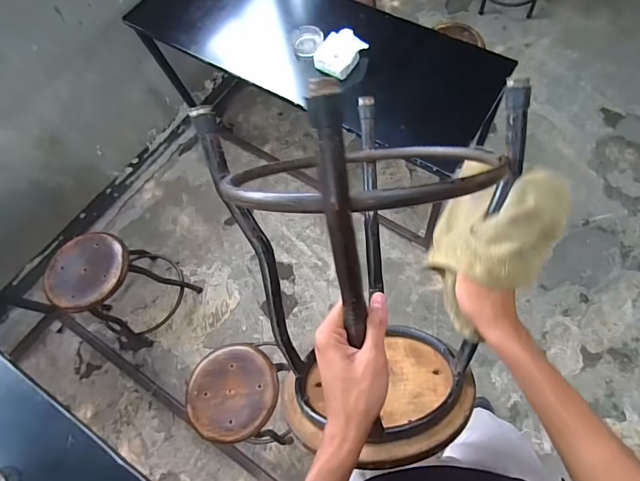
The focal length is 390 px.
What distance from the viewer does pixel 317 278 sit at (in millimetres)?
1580

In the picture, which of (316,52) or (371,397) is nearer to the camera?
(371,397)

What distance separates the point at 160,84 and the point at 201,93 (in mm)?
197

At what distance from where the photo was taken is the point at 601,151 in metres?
1.529

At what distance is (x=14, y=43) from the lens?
1.178m

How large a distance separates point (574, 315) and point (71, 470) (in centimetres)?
154.8

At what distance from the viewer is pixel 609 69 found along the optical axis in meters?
1.702

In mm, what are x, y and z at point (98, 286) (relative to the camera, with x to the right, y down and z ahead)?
(-643, 133, 1249)

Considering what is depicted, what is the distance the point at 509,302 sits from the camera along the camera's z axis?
1.377 ft

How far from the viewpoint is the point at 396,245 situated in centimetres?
154.0

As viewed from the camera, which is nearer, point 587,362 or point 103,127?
point 587,362

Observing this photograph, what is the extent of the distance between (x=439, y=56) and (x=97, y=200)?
56.57 inches

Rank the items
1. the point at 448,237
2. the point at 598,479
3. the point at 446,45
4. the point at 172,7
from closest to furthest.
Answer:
the point at 598,479, the point at 448,237, the point at 446,45, the point at 172,7

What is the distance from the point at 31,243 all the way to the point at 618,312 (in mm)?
2194

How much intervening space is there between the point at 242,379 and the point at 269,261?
0.696 metres

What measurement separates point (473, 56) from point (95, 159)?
1.410 m

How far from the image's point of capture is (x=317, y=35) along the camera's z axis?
1.163m

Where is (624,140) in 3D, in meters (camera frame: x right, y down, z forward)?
(1.330, -0.433, 1.530)

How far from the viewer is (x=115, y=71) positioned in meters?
1.466

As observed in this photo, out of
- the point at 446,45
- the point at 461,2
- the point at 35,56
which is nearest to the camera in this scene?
the point at 446,45

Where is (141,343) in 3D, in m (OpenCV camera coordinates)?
(-0.653, 0.381, 1.566)

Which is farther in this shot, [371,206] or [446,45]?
[446,45]

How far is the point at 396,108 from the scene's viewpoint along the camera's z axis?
1046 millimetres
